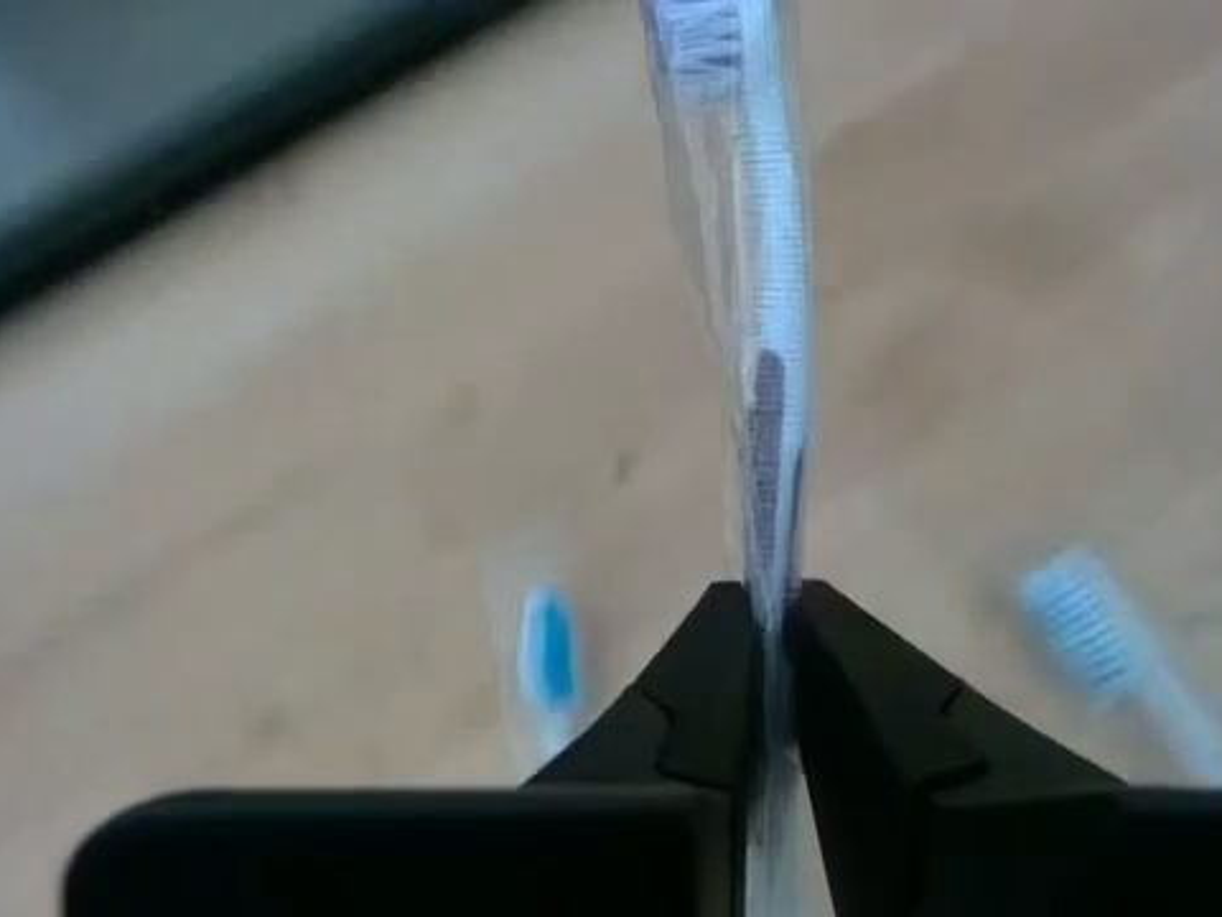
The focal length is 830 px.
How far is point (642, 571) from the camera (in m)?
0.207
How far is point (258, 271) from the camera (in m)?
0.261
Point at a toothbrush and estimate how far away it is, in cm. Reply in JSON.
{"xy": [1083, 615], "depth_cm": 18.6}
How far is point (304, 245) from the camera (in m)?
0.262
